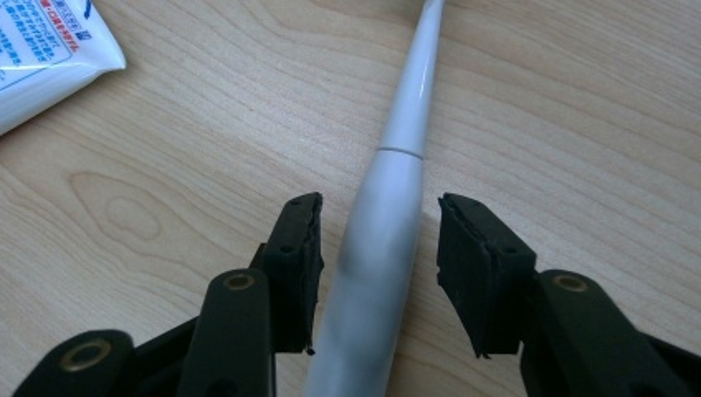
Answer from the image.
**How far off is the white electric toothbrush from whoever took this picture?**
11.0 cm

